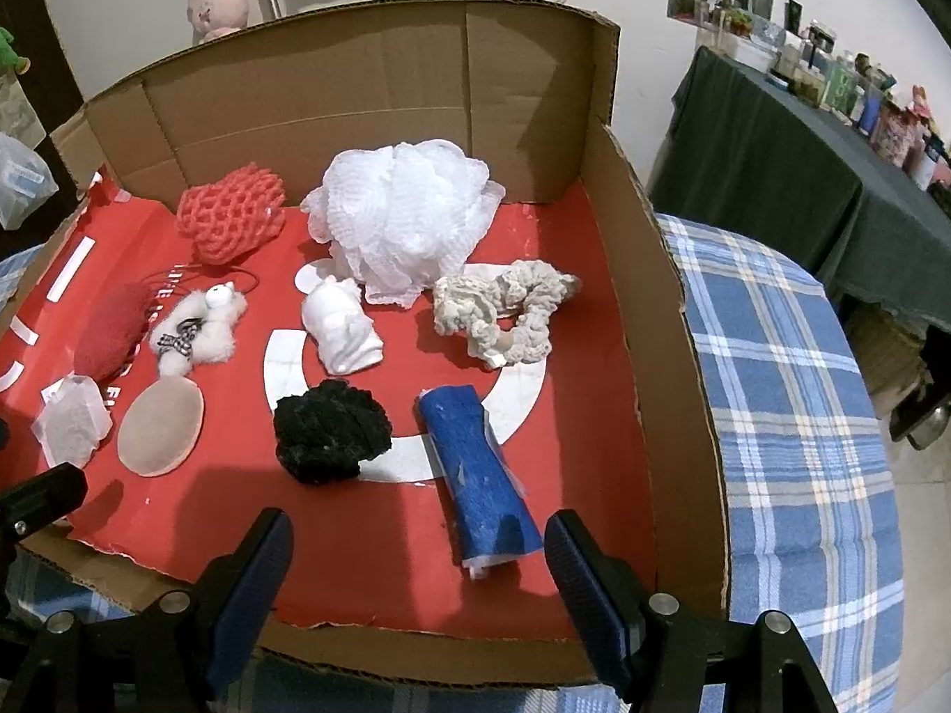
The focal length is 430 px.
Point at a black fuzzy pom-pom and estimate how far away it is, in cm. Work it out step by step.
Pixel: (336, 426)
Edges: (311, 389), (350, 477)
Size in pixels = √((350 − 311)² + (477 − 389)²) = 96 px
Actual size ≈ 3.7 cm
Distance = focal length × actual size ÷ size in pixels = 430 × 3.7 ÷ 96 = 16.6 cm
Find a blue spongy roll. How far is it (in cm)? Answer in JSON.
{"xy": [498, 530], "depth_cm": 13.9}
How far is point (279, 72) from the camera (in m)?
0.187
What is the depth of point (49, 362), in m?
0.201
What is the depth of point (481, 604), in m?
0.140
